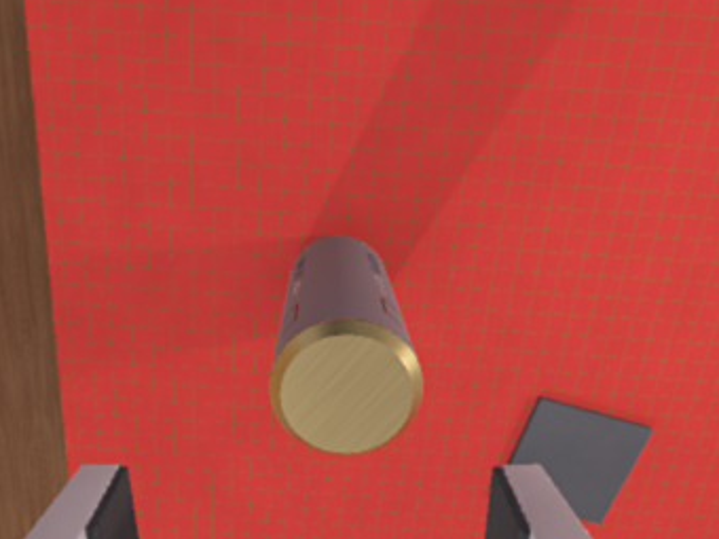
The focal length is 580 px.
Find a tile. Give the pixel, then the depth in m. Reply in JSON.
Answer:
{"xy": [580, 453], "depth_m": 0.358}

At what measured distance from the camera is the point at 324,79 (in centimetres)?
29.4

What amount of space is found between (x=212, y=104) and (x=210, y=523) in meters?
0.26

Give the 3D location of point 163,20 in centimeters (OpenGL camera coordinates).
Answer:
(-9.6, 12.0, -28.2)

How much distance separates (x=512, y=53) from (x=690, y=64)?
87 millimetres

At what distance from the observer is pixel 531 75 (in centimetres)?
30.0

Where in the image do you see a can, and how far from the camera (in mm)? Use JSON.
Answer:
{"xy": [343, 354], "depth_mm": 190}

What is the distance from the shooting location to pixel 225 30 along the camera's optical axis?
28.5 centimetres

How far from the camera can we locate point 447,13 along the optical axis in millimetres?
290

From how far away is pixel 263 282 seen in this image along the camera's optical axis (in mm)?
321

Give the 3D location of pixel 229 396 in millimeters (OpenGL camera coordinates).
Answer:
(-79, -76, -339)

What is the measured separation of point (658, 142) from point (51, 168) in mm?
314

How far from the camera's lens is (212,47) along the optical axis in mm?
286

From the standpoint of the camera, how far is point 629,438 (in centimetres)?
35.7

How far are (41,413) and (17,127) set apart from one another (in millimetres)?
517

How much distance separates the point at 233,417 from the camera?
0.34 metres
